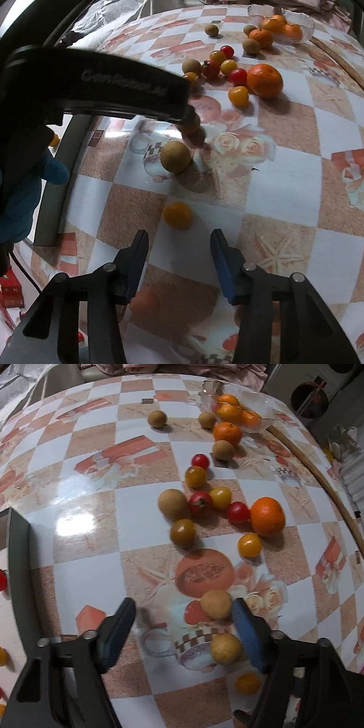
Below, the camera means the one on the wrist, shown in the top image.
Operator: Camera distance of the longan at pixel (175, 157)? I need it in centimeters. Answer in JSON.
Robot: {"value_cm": 14}
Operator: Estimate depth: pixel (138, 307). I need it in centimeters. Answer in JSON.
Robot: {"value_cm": 12}
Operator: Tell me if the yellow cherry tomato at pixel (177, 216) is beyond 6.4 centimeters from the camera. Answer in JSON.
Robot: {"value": true}
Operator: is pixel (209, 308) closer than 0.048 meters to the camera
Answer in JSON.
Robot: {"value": false}
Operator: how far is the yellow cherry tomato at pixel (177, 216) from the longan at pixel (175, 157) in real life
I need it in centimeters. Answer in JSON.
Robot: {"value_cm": 5}
